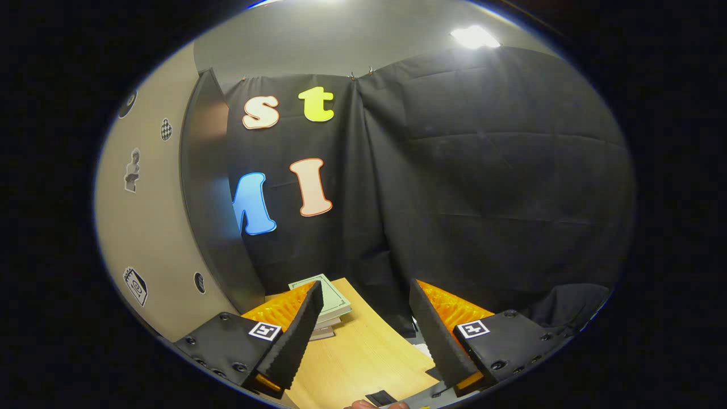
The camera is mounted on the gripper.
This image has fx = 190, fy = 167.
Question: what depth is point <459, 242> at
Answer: Point <459, 242> has a depth from the camera of 58.5 cm.

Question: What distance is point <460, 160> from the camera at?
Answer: In this image, the depth of point <460, 160> is roughly 55.8 cm.

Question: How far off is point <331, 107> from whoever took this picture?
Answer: In camera coordinates, point <331, 107> has a depth of 87.3 cm.

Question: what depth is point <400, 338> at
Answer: Point <400, 338> appears at a camera distance of 42.8 cm.

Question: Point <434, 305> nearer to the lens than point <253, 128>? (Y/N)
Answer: Y

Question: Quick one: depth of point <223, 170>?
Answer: The distance between the camera and point <223, 170> comes out to 43.0 cm.

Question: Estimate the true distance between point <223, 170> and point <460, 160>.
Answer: The 3D distance between point <223, 170> and point <460, 160> comes to 79.9 cm.

